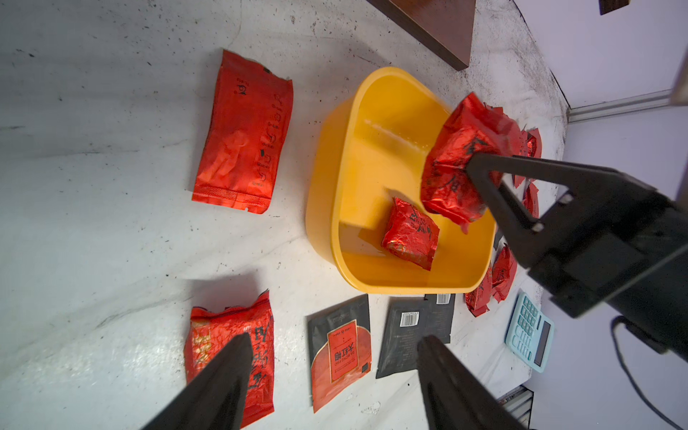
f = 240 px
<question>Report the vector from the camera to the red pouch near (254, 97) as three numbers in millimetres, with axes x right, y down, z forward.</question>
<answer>(-59, -76, 172)</answer>
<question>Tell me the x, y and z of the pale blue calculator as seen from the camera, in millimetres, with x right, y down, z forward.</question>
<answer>(443, 248, 552)</answer>
